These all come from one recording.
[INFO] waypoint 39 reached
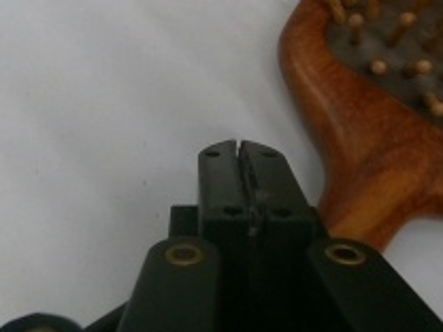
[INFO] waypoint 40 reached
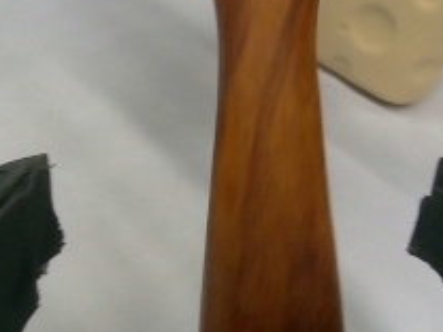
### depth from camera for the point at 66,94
26 cm

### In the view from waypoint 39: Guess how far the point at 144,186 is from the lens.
11 cm

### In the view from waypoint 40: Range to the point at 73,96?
26 cm

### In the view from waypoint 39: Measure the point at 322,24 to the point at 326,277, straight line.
7 cm

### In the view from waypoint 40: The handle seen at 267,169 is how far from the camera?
8 cm

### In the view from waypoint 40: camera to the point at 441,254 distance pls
9 cm

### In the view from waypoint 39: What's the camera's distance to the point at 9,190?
11 cm

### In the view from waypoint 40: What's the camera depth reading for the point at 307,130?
9 cm

